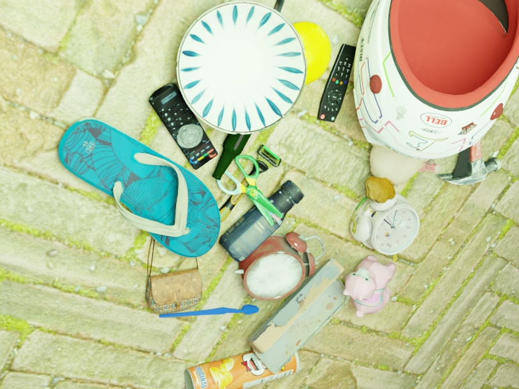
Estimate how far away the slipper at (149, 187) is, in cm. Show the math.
Opposite edges: (66, 130), (217, 238)
Real size across the view ~ 27.2 cm
Size in pixels = sqrt((217 - 66)**2 + (238 - 130)**2) = 186 px
Focal length ~ 590 px
Distance from the camera = focal length * real size / size in pixels = 590 * 27.2 / 186 = 86.3 cm
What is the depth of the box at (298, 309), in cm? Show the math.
Opposite edges: (256, 355), (343, 268)
Real size across the view ~ 22.5 cm
Size in pixels = sqrt((343 - 256)**2 + (355 - 268)**2) = 123 px
Distance from the camera = focal length * real size / size in pixels = 590 * 22.5 / 123 = 107.9 cm
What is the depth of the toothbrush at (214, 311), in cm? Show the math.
Opposite edges: (161, 314), (259, 310)
Real size across the view ~ 17.5 cm
Size in pixels = sqrt((259 - 161)**2 + (314 - 310)**2) = 98 px
Distance from the camera = focal length * real size / size in pixels = 590 * 17.5 / 98 = 105.4 cm
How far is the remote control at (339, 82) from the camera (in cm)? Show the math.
Opposite edges: (349, 44), (324, 121)
Real size across the view ~ 12.9 cm
Size in pixels = sqrt((349 - 324)**2 + (121 - 44)**2) = 81 px
Distance from the camera = focal length * real size / size in pixels = 590 * 12.9 / 81 = 94.0 cm
